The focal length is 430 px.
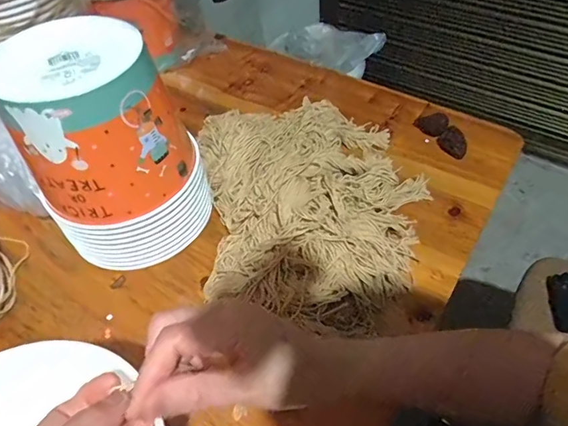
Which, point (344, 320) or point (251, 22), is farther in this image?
point (251, 22)

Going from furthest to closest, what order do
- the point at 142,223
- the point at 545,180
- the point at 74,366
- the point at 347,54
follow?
the point at 545,180
the point at 347,54
the point at 142,223
the point at 74,366

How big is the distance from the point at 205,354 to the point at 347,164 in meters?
0.31

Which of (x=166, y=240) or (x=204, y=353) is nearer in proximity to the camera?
(x=204, y=353)

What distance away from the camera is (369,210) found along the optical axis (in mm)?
468

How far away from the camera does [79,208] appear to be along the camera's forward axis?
412 mm

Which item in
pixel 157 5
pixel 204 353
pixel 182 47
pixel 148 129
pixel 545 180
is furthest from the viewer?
pixel 545 180

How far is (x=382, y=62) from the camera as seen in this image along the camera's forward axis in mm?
1538

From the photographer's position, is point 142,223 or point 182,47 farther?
point 182,47

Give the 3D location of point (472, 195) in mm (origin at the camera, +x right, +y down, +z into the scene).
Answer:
(228, -21, 504)

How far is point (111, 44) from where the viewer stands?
1.292 ft

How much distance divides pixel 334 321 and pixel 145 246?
0.22 metres

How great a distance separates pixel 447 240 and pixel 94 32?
1.354 feet

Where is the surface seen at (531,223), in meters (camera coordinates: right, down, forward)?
(0.806, 0.034, 1.352)

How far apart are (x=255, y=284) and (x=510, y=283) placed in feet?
3.41

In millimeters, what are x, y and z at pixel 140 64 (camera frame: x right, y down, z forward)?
(-123, -128, 380)

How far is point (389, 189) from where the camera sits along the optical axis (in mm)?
489

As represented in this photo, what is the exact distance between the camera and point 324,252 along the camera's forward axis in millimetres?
404

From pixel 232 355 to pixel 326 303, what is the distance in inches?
6.46

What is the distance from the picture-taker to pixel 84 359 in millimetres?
279

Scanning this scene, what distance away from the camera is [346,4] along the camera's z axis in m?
1.50

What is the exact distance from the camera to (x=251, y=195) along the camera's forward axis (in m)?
0.47

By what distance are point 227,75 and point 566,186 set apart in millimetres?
1235
